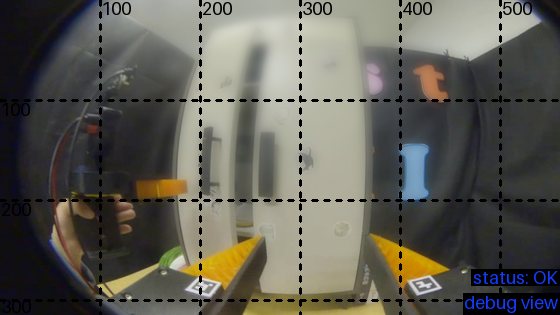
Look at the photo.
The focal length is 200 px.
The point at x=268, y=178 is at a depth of 43 cm.
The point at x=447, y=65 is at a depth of 71 cm.
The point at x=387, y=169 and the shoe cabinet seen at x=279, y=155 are 65 cm apart.
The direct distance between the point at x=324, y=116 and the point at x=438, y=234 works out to 100 cm.
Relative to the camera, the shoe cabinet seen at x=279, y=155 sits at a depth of 45 cm.
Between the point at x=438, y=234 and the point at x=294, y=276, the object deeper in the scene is the point at x=438, y=234.
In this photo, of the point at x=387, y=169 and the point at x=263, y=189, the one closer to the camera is the point at x=263, y=189.
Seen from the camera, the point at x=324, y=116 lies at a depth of 43 cm.
